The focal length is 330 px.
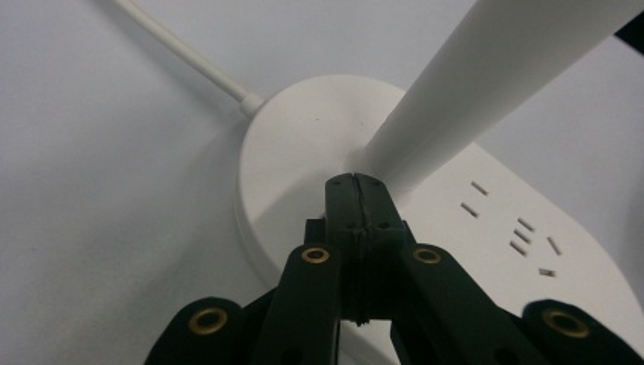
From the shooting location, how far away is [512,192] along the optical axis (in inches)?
5.57

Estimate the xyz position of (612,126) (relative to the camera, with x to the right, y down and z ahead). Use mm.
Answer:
(208, -40, 234)

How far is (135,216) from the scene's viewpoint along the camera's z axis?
0.124 m

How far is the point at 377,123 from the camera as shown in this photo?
0.136 meters

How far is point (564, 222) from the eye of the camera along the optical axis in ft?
0.469

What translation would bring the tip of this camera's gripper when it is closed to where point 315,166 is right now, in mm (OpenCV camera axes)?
(-12, -13, 6)

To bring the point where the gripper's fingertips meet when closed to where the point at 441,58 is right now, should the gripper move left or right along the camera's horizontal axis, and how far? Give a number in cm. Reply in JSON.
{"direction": "right", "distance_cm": 1.7}

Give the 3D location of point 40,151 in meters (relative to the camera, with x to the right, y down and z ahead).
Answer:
(-0.108, -0.012, 0.125)

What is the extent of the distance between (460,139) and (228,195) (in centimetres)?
9.4

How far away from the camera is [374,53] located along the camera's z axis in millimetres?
198

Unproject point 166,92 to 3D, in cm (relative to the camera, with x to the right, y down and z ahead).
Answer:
(-7.1, -4.1, 14.9)

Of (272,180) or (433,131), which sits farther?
(272,180)

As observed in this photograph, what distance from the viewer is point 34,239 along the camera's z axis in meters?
0.113

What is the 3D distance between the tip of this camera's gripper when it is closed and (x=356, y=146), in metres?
0.026

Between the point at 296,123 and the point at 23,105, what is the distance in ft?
0.360

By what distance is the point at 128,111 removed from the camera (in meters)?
0.141

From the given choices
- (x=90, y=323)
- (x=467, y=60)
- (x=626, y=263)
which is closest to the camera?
(x=467, y=60)

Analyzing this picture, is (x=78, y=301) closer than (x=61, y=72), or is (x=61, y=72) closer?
(x=78, y=301)

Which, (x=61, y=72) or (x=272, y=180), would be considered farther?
(x=61, y=72)

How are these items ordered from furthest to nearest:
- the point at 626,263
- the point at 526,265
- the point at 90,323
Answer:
the point at 626,263
the point at 526,265
the point at 90,323

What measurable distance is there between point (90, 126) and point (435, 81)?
13.4 centimetres

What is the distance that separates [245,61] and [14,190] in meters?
0.110

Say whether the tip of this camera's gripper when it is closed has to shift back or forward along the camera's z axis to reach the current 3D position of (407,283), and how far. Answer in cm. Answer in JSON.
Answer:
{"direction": "back", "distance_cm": 4.7}

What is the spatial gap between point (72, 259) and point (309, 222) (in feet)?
0.281

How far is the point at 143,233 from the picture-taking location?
12.3 centimetres

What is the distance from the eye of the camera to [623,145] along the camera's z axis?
22.9cm

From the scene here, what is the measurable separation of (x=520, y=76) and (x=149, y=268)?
0.126m
